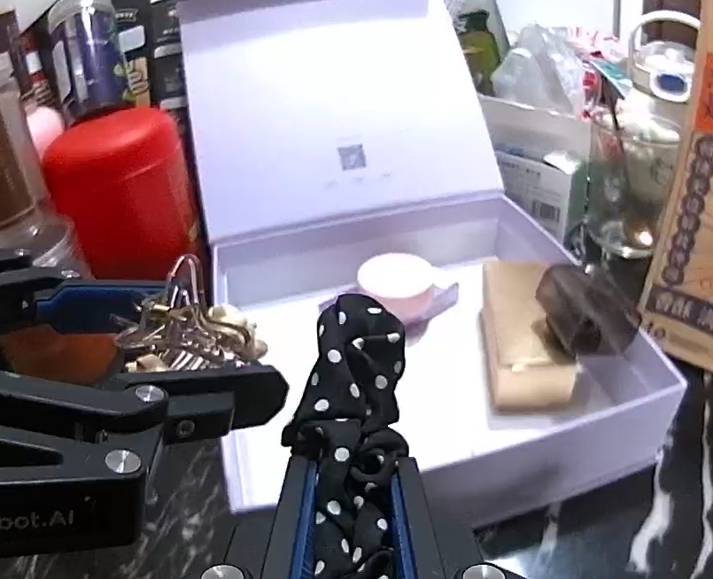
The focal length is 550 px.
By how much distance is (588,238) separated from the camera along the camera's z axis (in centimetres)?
45.4

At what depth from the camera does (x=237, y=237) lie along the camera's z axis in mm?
377

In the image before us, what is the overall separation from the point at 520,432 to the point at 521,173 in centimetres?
23.9

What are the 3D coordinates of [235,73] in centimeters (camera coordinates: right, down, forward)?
(-9.3, -16.9, 39.3)

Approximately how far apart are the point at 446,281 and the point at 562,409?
0.425 feet

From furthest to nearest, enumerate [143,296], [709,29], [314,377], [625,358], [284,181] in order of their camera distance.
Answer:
1. [284,181]
2. [625,358]
3. [709,29]
4. [143,296]
5. [314,377]

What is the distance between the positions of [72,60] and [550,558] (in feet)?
1.50

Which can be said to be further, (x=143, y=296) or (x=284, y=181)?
(x=284, y=181)

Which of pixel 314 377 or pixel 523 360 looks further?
pixel 523 360

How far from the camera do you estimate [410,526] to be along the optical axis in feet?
0.30

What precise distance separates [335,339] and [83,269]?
25.4cm

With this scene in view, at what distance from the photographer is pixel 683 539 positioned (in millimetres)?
218

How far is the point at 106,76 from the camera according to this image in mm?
364

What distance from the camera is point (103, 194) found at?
32.1 centimetres

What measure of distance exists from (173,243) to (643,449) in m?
0.32

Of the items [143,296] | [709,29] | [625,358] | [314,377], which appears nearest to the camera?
[314,377]

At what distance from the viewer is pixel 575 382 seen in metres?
0.31

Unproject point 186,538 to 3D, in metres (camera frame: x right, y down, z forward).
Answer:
(-0.088, 0.127, 0.249)

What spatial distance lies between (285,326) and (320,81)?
0.19m

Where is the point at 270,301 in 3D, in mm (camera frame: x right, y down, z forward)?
(-64, 9, 404)

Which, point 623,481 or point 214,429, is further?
point 623,481

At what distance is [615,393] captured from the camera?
291mm

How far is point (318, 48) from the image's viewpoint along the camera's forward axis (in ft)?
1.32
